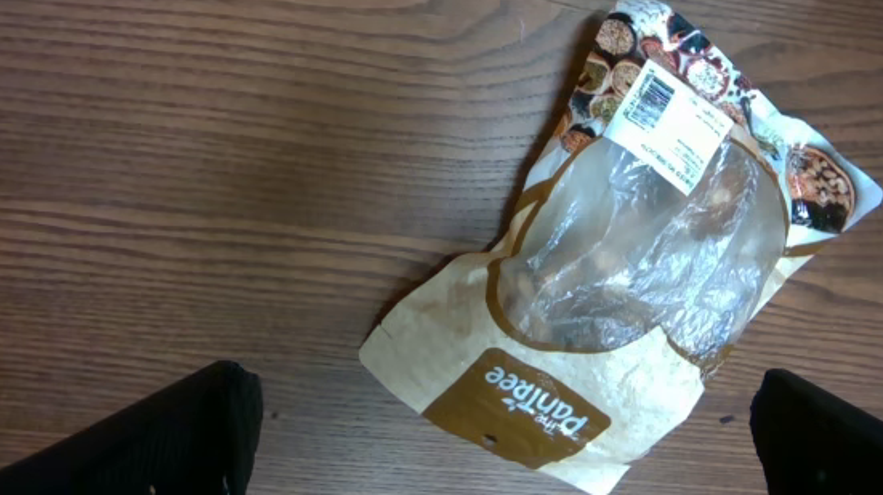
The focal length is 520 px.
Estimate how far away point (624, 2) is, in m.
0.24
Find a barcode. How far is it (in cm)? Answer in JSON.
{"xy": [651, 101], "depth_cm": 21.7}
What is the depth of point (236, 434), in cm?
9.3
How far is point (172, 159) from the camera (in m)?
0.25
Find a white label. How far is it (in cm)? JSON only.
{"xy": [669, 127], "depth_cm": 21.6}
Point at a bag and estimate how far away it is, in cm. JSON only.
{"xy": [552, 350], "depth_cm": 22.1}
